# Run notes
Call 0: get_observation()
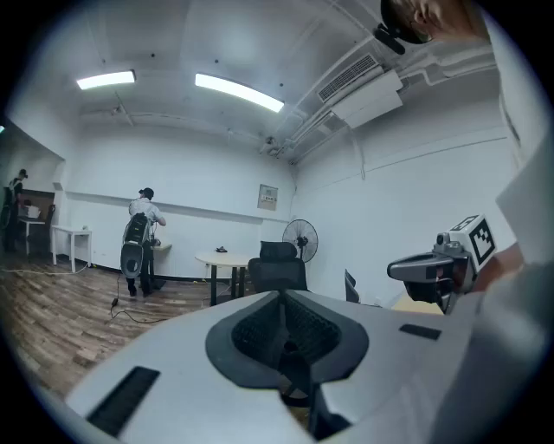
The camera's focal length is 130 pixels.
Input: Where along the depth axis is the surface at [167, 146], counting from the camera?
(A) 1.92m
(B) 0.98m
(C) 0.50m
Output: A
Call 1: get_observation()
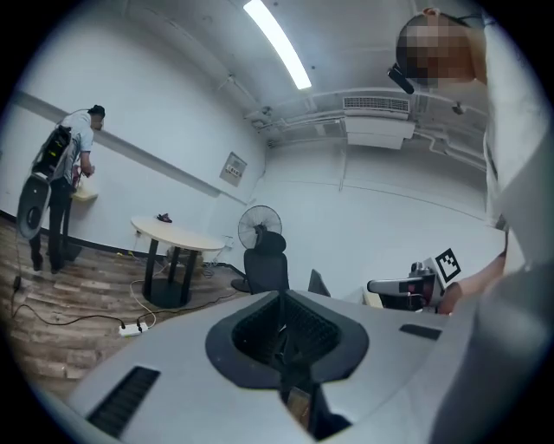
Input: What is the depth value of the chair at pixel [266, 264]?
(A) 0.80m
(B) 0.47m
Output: A
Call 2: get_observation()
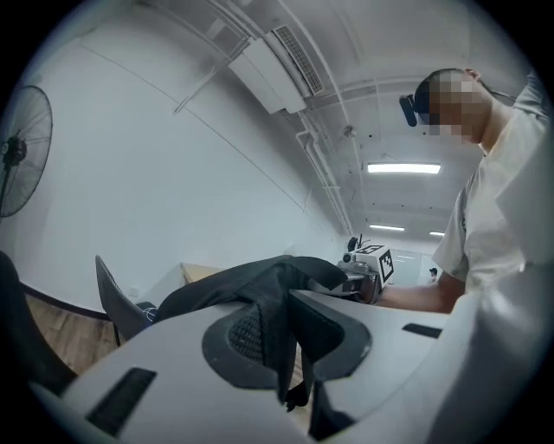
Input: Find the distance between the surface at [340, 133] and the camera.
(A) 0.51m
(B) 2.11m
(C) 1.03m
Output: B
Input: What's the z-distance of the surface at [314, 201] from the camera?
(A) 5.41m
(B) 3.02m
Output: B
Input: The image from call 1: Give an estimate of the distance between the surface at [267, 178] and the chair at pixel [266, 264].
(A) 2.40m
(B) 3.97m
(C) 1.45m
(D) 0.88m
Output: A
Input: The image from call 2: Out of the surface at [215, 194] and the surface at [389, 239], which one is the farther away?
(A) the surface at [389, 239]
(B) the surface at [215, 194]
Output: A
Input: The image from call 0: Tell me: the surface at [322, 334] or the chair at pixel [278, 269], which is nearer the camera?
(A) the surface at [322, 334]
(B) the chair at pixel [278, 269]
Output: A
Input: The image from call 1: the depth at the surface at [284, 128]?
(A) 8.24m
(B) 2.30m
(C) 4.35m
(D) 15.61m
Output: B
